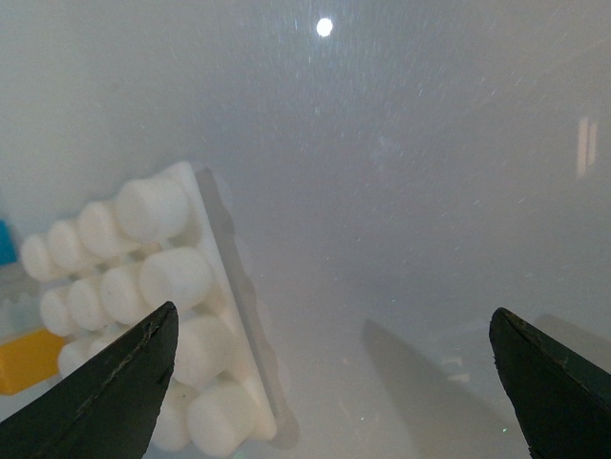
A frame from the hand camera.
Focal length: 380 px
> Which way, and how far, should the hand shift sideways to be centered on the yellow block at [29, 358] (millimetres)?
172 millimetres left
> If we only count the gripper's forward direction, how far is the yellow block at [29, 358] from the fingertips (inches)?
3.1 inches
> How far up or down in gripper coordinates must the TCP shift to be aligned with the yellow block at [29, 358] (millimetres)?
105 millimetres down
